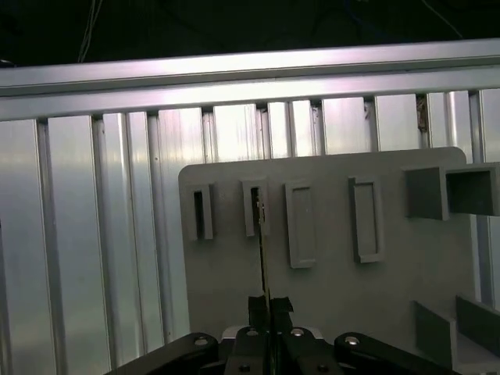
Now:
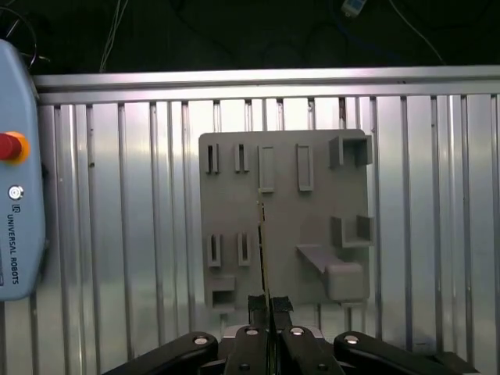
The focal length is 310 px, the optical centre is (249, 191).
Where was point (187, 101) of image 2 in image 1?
[156, 110]
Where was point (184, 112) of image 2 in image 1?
[153, 128]
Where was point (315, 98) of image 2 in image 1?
[376, 96]
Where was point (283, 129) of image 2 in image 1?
[324, 151]
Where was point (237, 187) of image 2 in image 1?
[248, 257]
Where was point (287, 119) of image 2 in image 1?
[330, 134]
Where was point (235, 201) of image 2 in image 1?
[247, 282]
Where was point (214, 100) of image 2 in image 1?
[203, 107]
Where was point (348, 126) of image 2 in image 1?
[433, 143]
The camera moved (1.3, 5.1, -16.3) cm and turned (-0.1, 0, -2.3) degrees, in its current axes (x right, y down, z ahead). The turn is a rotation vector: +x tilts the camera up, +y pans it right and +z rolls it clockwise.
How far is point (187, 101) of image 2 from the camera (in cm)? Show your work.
Same point in image 1: (156, 110)
Lens distortion: small
Corrected for the turn = (156, 110) rotated by (0.1, 0, 2.3) degrees = (159, 106)
Disparity in x = 159 - 187 = -28 px
Pixels from centre = 159 - 249 = -90 px
Depth = (focal length * move right - pixels from centre * move ahead) / disparity = (310 * 1.3 - (-90) * (-16.3)) / (-28) = (403 - 1467) / (-28) = -1064 / (-28) = 38.0 cm
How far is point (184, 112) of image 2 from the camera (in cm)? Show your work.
Same point in image 1: (153, 128)
Lens distortion: small
Corrected for the turn = (153, 128) rotated by (0.1, 0, 2.3) degrees = (156, 124)
Disparity in x = 156 - 184 = -28 px
Pixels from centre = 156 - 249 = -93 px
Depth = (focal length * move right - pixels from centre * move ahead) / disparity = (310 * 1.3 - (-93) * (-16.3)) / (-28) = (403 - 1515.9) / (-28) = -1112.9 / (-28) = 39.7 cm
